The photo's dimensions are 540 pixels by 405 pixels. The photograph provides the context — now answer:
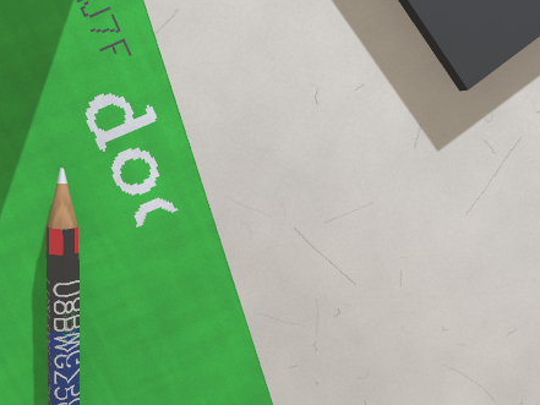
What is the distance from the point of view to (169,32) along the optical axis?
179 mm

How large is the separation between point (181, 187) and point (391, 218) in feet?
0.224

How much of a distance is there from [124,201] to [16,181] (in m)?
0.034

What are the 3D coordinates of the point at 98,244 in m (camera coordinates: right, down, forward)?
(-0.055, 0.014, 0.189)

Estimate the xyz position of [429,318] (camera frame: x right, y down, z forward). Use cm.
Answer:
(5.4, 3.9, 19.3)

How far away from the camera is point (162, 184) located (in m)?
0.186

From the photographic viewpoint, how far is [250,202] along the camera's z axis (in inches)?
7.36

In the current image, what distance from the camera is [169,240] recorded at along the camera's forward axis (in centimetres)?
18.9

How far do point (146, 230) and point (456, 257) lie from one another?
0.102 metres

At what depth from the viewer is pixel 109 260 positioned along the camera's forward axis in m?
0.190

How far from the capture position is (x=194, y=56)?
0.180m

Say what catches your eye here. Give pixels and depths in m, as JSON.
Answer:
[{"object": "pencil", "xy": [63, 302], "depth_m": 0.182}]

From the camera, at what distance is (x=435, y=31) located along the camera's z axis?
0.563ft

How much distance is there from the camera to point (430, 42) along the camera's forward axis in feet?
0.579
